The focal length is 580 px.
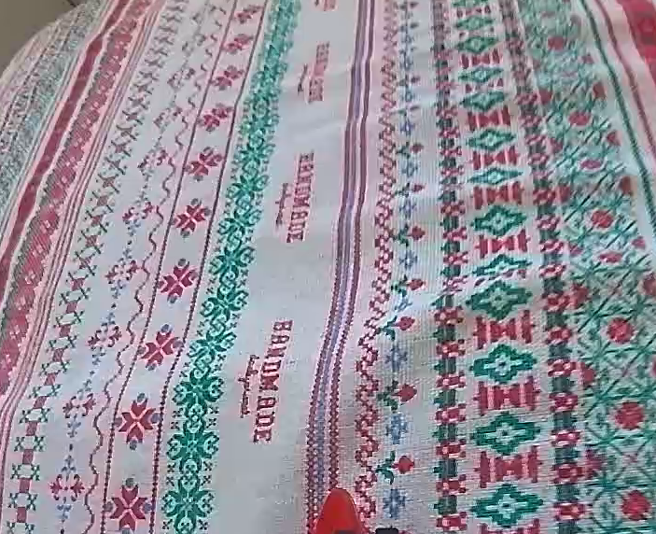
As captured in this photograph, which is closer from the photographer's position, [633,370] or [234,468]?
[633,370]

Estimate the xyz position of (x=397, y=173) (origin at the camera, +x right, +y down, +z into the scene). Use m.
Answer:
(0.023, -0.033, 0.195)

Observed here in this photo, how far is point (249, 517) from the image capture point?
145 millimetres

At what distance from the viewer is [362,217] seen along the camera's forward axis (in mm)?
188

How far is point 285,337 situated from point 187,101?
0.155m

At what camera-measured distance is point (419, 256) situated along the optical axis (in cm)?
17.4

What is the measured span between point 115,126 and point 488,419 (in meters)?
0.247

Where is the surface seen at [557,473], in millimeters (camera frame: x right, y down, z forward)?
(55, 47, 121)

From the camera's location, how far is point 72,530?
0.168 metres

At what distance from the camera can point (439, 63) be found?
8.48 inches

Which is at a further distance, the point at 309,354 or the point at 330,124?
the point at 330,124

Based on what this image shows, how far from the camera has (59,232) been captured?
0.868 ft

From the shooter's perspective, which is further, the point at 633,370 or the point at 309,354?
the point at 309,354

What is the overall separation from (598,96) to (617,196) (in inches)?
1.74

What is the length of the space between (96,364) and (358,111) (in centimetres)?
13.8

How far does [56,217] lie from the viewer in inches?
10.68

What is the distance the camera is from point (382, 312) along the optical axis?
0.539 feet
